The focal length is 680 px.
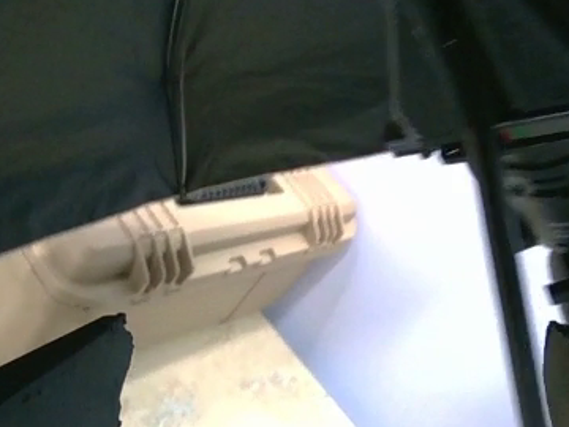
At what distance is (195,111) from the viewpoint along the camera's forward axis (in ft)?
1.296

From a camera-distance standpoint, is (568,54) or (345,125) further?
(345,125)

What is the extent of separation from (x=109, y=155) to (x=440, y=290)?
1.814ft

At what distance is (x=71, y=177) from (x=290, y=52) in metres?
0.139

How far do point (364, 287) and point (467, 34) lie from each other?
762 mm

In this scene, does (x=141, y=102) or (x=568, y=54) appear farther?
(x=141, y=102)

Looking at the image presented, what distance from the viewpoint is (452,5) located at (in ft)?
0.519

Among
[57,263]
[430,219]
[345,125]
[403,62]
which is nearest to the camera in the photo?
[403,62]

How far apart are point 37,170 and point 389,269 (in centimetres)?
58.4

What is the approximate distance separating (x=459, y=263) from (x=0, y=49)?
2.077 ft

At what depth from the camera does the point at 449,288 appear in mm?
832

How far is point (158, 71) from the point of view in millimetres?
358

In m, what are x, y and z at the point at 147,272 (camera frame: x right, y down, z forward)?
(-0.115, 0.051, 0.603)

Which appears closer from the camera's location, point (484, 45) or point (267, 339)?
point (484, 45)

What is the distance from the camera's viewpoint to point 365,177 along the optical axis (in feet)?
2.915

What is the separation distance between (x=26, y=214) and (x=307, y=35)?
18.0 centimetres

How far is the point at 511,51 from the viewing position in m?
0.165

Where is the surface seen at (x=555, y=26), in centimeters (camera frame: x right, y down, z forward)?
(6.8, -4.7, 16.4)

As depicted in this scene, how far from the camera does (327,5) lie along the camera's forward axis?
37.5cm

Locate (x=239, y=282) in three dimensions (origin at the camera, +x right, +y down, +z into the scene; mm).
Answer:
(-49, 80, 800)

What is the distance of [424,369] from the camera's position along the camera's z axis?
86.5cm

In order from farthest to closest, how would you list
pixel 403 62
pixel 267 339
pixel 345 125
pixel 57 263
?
1. pixel 267 339
2. pixel 57 263
3. pixel 345 125
4. pixel 403 62

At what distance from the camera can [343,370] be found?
940mm
